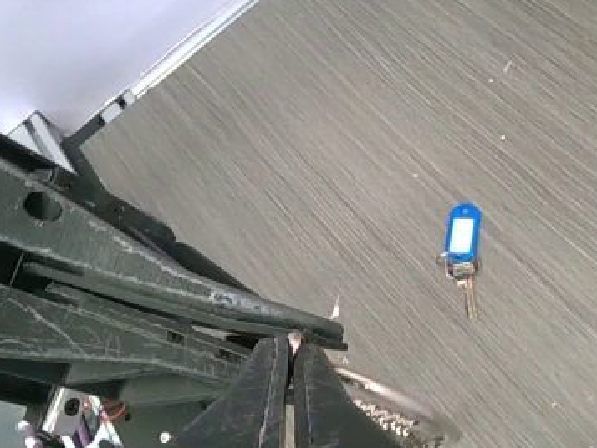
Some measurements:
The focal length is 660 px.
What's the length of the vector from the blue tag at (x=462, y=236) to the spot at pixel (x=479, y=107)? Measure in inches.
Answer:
~4.5 inches
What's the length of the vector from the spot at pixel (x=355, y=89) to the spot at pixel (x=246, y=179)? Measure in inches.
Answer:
~4.8 inches
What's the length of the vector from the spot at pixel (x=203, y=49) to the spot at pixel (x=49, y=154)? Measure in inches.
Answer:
~7.4 inches
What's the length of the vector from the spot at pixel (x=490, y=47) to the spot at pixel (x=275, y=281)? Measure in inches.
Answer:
~10.4 inches
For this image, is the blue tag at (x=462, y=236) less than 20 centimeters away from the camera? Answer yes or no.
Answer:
no
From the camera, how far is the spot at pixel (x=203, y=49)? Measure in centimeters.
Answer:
~66.4 centimeters
